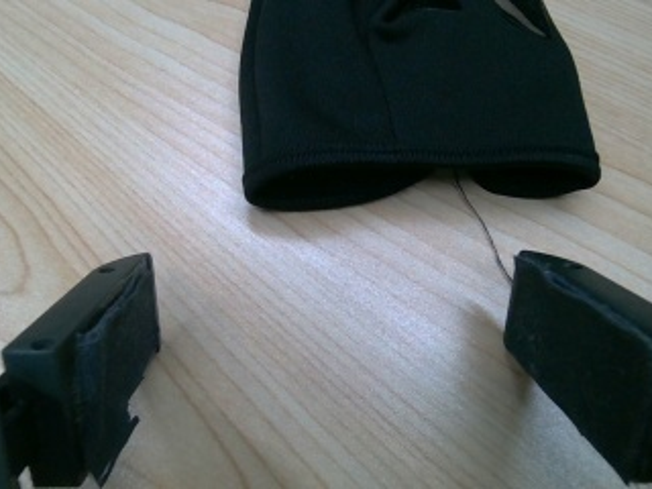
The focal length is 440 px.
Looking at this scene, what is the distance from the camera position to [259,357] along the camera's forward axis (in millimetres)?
99

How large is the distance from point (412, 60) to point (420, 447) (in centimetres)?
10.0

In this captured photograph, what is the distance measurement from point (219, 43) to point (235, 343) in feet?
0.346

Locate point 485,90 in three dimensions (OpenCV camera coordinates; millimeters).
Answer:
(42, -41, 121)

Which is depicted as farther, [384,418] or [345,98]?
[345,98]

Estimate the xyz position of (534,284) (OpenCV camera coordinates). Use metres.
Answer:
(0.038, 0.007, 0.083)

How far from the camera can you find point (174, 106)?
5.28 inches

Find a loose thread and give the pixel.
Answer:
(479, 216)

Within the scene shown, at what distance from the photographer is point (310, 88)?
0.120m

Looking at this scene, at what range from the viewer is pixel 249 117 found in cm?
12.0

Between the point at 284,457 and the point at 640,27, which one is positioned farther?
the point at 640,27

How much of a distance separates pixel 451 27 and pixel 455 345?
0.089 meters

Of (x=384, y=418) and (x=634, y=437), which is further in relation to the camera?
(x=384, y=418)

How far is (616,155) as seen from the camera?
135 millimetres

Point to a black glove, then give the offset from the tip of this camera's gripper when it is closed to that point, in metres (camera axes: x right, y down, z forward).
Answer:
(412, 92), offset (0.023, -0.047, 0.008)

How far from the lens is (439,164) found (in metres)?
0.111

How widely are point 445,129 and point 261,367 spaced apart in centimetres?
7.4

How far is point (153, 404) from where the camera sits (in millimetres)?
92

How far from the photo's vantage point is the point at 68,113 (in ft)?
0.428
